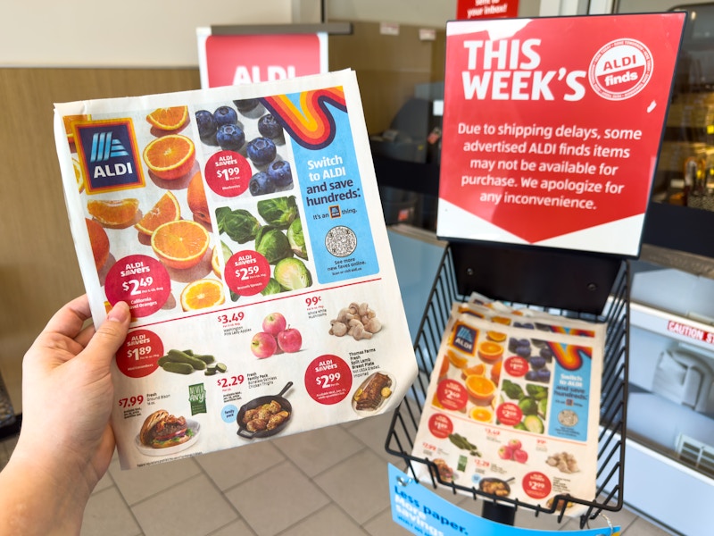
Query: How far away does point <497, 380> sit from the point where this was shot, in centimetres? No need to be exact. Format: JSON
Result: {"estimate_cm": 99}
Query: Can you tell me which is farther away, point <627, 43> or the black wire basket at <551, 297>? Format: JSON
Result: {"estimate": "black wire basket at <551, 297>"}
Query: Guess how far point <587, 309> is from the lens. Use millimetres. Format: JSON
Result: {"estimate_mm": 1041}
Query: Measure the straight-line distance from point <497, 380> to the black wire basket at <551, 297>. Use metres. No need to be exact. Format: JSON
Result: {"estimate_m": 0.17}
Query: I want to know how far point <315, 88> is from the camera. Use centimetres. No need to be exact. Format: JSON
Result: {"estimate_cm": 87}
